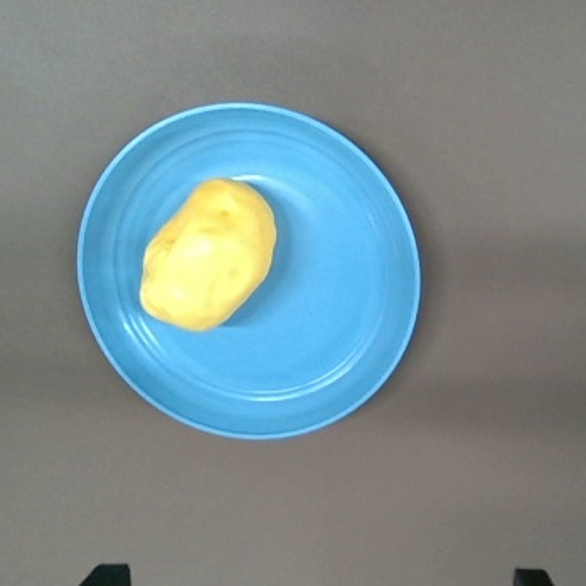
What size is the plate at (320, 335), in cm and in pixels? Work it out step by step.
Actual size ≈ 20.0 cm
Edge pixels: (78, 271), (420, 271)
Size in pixels = 420 - 78 = 342 px
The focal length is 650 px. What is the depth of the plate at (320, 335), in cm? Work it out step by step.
Depth = focal length × actual size / size in pixels = 650 × 20.0 / 342 = 38.0 cm
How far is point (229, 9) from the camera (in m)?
0.353
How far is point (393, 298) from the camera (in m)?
0.386
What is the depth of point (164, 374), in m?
0.409
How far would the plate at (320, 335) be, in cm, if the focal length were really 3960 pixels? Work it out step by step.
Depth = focal length × actual size / size in pixels = 3960 × 20.0 / 342 = 231.6 cm
